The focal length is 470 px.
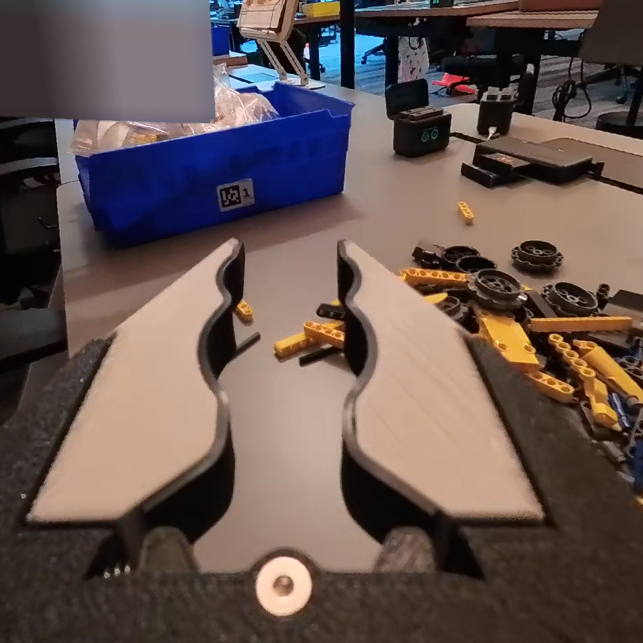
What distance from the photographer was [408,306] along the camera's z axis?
10.6 centimetres

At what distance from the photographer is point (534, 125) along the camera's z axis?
0.746 meters

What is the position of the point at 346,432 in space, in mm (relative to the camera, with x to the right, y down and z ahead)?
(3, 17, 77)

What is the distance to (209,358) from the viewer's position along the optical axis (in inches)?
3.61

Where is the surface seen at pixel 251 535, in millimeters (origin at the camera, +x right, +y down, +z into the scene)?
(-35, 99, 226)

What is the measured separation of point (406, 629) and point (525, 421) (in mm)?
41

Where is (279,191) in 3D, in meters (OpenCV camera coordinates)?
(-0.051, -0.149, 0.519)

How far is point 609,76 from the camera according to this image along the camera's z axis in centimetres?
404.1

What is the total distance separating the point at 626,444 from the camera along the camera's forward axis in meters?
0.252

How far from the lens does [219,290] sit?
10.8cm

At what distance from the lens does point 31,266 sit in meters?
1.023

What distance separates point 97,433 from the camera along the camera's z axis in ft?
0.242

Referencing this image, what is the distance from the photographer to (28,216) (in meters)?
1.049
